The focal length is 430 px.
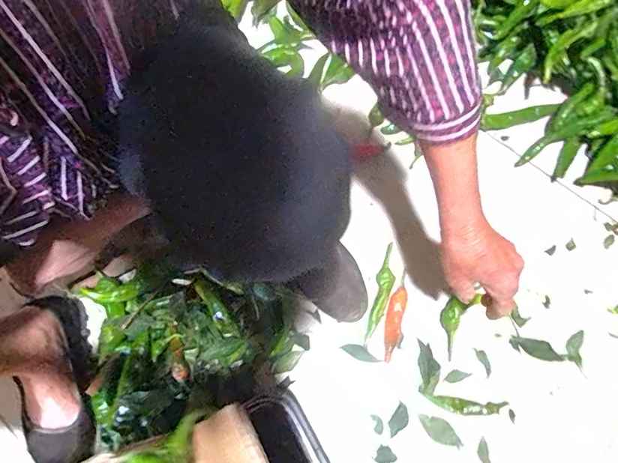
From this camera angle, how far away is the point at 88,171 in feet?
1.039

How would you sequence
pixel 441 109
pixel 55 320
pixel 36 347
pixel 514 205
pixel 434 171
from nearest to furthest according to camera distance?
pixel 441 109, pixel 434 171, pixel 36 347, pixel 55 320, pixel 514 205

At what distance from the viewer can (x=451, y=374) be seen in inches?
23.07

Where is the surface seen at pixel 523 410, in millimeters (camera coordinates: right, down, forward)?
(282, 235, 562)

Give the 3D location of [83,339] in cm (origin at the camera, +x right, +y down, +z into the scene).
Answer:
(-32.5, 15.6, 61.7)

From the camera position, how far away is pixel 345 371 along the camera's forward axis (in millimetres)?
601

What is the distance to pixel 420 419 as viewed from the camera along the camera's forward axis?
22.34 inches

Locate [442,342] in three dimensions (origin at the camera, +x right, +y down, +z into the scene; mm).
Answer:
(186, 155, 598)

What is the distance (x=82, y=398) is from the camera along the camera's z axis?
57.0cm

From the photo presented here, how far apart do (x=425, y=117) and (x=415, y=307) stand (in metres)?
0.349

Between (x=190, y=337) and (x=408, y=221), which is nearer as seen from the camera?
(x=190, y=337)

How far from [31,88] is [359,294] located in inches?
18.45

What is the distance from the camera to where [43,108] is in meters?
0.256

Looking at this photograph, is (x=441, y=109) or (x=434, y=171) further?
(x=434, y=171)

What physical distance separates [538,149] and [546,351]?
0.311m

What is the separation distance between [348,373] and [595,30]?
0.611 meters

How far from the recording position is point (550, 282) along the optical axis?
0.625 m

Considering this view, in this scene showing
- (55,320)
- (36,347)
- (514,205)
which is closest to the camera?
(36,347)

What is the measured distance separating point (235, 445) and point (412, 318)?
434 millimetres

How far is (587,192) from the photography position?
67.7cm

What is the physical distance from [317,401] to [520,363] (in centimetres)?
28.3

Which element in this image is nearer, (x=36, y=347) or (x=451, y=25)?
(x=451, y=25)

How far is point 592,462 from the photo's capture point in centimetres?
53.6
